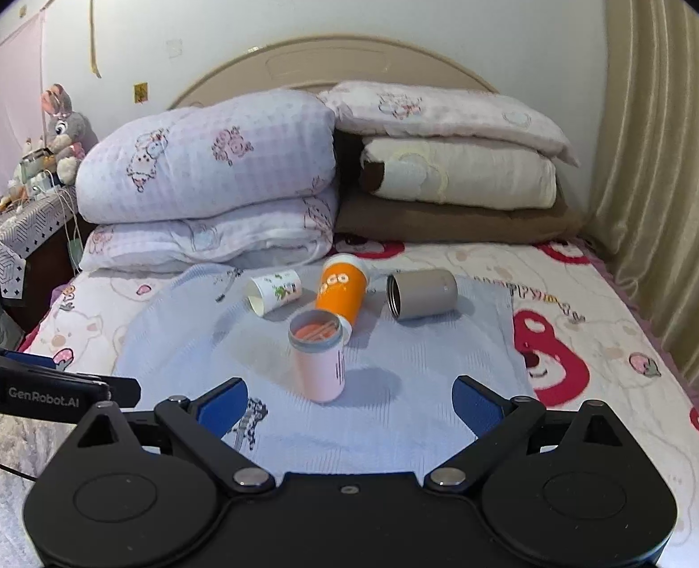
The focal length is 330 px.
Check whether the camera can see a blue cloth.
Yes.
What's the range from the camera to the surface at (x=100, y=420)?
About 6.3cm.
